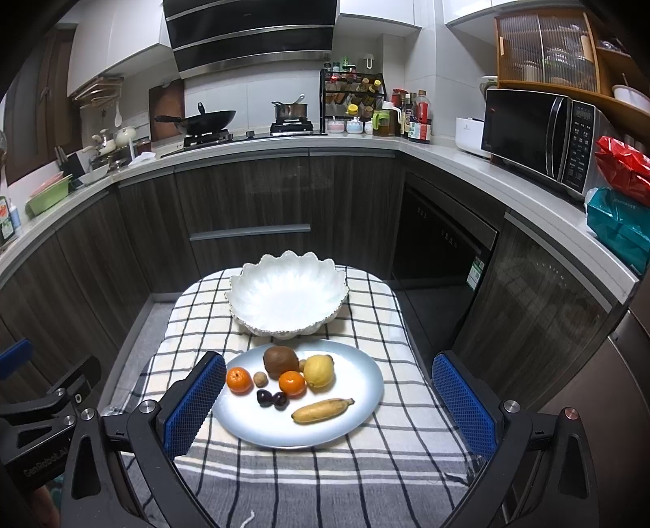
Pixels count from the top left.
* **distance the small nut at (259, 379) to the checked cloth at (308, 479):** 20 cm
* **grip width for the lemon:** 5 cm
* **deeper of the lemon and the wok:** The wok
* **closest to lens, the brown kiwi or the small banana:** The small banana
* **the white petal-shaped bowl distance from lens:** 63 cm
